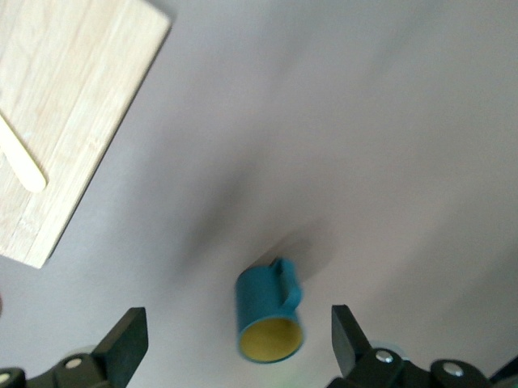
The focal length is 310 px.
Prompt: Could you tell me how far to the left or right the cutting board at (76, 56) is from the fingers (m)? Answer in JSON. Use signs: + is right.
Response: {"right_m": -0.158}

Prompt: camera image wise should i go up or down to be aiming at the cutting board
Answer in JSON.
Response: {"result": "up"}

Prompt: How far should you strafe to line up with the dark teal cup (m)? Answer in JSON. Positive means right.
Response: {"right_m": 0.023}

